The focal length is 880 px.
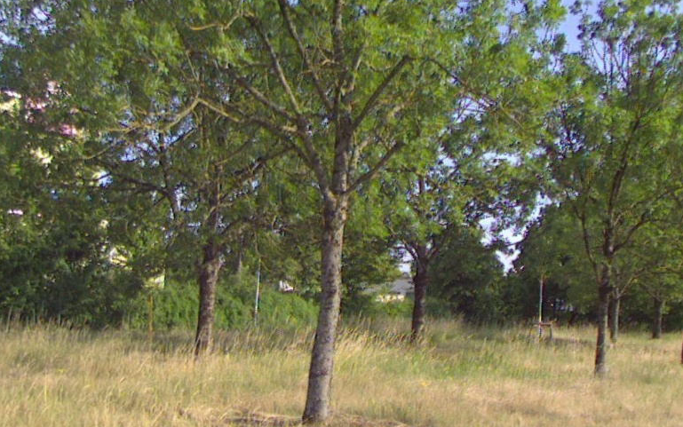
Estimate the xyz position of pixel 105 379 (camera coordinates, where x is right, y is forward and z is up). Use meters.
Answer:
(-3.68, 13.26, -2.47)

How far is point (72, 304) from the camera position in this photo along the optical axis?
31.7 m

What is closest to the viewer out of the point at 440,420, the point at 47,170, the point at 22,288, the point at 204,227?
the point at 440,420

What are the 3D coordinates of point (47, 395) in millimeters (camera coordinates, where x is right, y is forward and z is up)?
(-3729, 10689, -2200)

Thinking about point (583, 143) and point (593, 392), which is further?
point (583, 143)

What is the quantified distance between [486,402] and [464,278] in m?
46.0

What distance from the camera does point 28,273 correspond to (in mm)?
30031

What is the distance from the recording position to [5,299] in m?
29.6

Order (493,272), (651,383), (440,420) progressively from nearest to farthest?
1. (440,420)
2. (651,383)
3. (493,272)

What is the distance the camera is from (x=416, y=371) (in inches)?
700

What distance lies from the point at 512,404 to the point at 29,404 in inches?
305

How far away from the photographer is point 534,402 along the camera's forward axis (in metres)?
14.8

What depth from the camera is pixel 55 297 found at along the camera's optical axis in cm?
3122

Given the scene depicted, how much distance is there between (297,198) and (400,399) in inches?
261

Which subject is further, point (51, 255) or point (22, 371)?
point (51, 255)

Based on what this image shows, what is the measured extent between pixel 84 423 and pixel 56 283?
911 inches

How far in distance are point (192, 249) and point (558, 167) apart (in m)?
9.42

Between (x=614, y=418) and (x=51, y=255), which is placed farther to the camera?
(x=51, y=255)

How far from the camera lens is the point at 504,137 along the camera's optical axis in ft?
43.4

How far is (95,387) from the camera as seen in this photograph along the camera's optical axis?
1293 cm

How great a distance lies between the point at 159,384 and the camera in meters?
13.3

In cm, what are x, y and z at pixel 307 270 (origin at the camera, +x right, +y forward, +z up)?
(-179, 4538, -282)

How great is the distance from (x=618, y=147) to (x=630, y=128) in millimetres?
496
